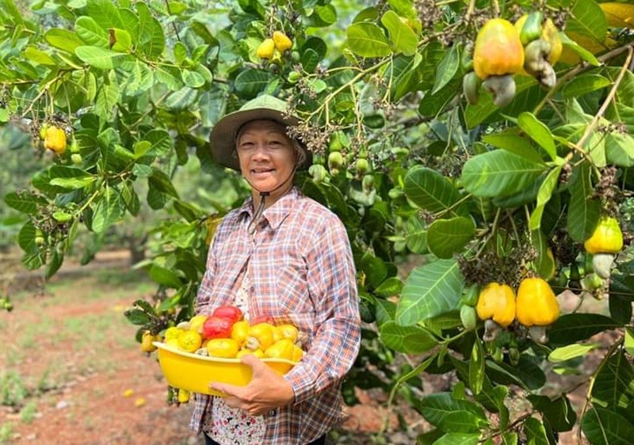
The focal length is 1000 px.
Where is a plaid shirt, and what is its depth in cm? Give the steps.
Pixel: (294, 297)
Edge pixels: (275, 204), (315, 437)
Apparent span = √((315 − 275)² + (437 − 204)²) = 236 px
Real span ≈ 59.4 cm
Depth = focal length × real span ÷ apparent span = 1000 × 59.4 ÷ 236 = 251.7 cm
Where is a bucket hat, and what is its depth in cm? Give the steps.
Pixel: (242, 118)
Edge pixels: (209, 146), (288, 108)
Apparent span = √((288 − 209)² + (146 − 108)²) = 88 px
Real span ≈ 23.0 cm
Depth = focal length × real span ÷ apparent span = 1000 × 23.0 ÷ 88 = 261.4 cm
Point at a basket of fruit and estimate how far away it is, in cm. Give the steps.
Pixel: (223, 350)
Edge pixels: (158, 358), (298, 339)
Apparent span = √((298 − 158)² + (358 − 339)²) = 141 px
Real span ≈ 33.7 cm
Depth = focal length × real span ÷ apparent span = 1000 × 33.7 ÷ 141 = 239.0 cm
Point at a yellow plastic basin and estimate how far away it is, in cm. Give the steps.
Pixel: (208, 370)
Edge pixels: (161, 367), (294, 365)
Apparent span = √((294 − 161)² + (367 − 365)²) = 133 px
Real span ≈ 31.5 cm
Depth = focal length × real span ÷ apparent span = 1000 × 31.5 ÷ 133 = 236.8 cm
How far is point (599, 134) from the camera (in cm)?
189.9
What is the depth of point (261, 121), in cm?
263.3
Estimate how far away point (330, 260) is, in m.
2.483
